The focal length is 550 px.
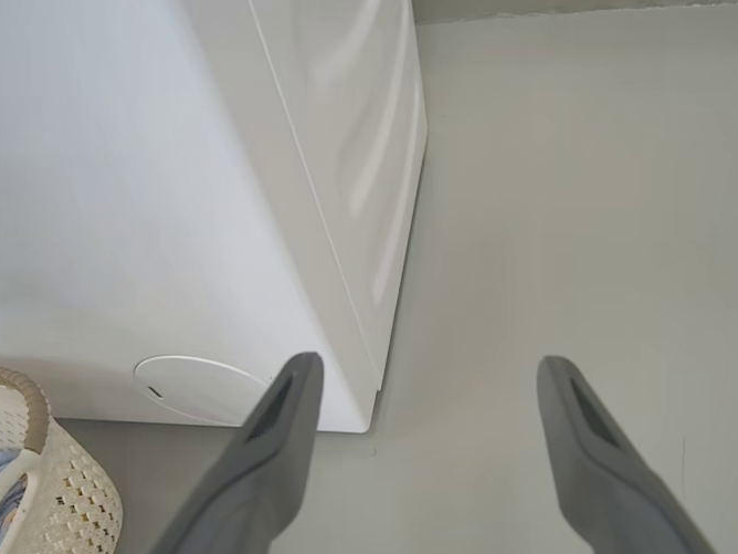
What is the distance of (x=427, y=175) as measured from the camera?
65.2 centimetres

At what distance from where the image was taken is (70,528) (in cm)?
36.9

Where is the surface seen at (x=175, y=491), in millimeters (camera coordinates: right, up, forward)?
(-153, -171, 451)

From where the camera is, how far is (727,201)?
0.532 m

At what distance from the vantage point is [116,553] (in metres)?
0.426

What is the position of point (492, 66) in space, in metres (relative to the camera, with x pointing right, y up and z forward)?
(0.181, 0.307, 0.796)

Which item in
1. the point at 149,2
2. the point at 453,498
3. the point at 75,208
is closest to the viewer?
the point at 149,2

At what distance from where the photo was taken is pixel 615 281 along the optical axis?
49.8 centimetres

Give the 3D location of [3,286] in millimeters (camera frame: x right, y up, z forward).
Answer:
(-213, -6, 336)

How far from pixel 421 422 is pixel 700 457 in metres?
0.207

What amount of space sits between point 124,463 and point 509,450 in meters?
0.318

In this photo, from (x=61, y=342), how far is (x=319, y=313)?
19.0 centimetres

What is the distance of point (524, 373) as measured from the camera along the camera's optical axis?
45.4cm

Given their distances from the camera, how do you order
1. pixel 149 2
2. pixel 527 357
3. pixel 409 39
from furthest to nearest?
pixel 409 39 → pixel 527 357 → pixel 149 2

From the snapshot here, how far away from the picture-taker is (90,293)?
0.327 m

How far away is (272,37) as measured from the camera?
0.804 feet

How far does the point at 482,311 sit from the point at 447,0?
0.610 metres

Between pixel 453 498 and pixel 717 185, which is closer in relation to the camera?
pixel 453 498

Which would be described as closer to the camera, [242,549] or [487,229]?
[242,549]

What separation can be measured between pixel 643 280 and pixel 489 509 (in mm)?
255

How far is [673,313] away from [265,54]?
40.0 centimetres

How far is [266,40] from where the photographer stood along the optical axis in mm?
241

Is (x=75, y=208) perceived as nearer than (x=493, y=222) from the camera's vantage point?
Yes
